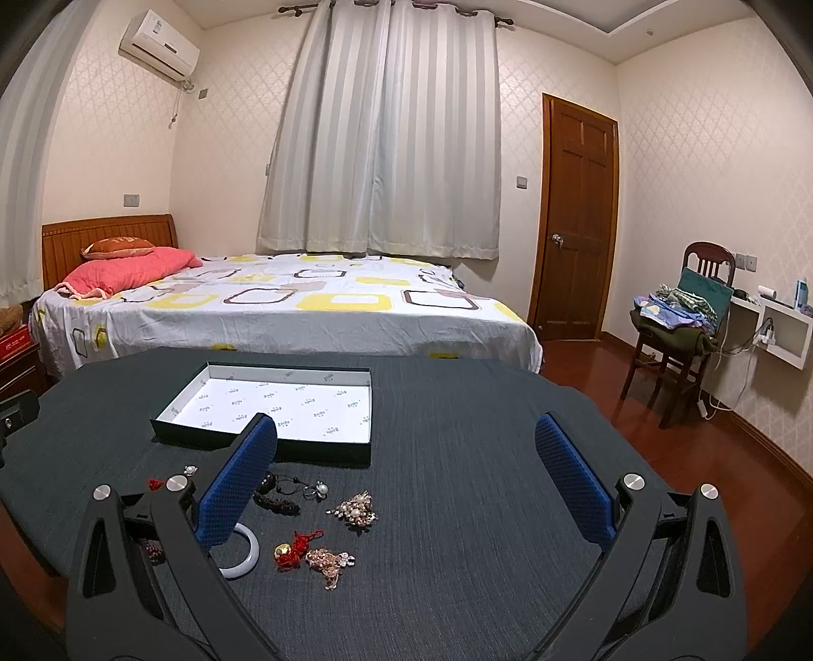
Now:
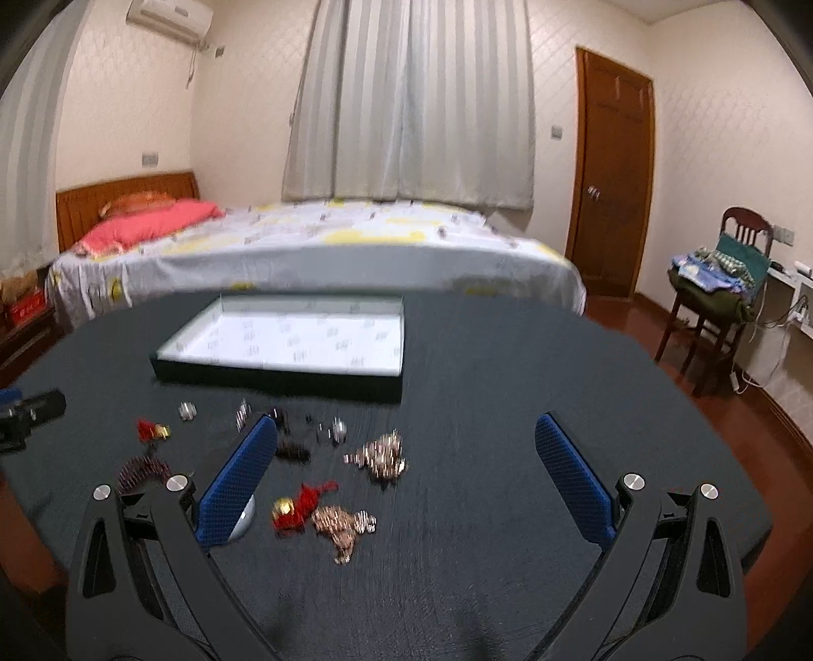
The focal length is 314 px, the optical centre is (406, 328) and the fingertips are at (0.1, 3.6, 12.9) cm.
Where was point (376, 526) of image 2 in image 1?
[355, 561]
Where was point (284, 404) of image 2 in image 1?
[274, 467]
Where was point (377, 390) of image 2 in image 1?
[350, 454]
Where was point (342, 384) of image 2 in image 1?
[320, 449]
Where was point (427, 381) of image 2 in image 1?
[392, 445]
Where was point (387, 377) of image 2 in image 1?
[358, 444]
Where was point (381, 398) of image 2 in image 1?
[354, 461]
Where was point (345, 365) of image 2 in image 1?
[322, 433]
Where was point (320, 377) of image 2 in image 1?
[301, 443]
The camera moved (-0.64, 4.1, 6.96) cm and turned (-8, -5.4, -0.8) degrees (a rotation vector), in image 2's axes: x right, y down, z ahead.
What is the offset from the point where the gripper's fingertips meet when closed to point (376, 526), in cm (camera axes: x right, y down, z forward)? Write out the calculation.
Match in image 1: (355, 561)
Lens distortion: too large to triangulate
Estimated depth ≈ 19.0 cm
Right of the camera ≈ -2.1 cm
Down from the camera ≈ 14.1 cm
Offset = (right, down, depth) - fingertips = (-2.1, 14.1, 19.0) - (0.1, 3.6, 12.9) = (-2.2, 10.5, 6.1) cm
Would closing now pinch that exact spot? no
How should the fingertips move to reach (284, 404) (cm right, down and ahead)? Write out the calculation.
Match in image 1: (274, 467)
Lens distortion: too large to triangulate
Estimated depth ≈ 29.8 cm
Right of the camera ≈ -12.6 cm
Down from the camera ≈ 7.9 cm
Offset = (right, down, depth) - fingertips = (-12.6, 7.9, 29.8) - (0.1, 3.6, 12.9) = (-12.7, 4.3, 16.9) cm
Would closing now pinch that exact spot? no
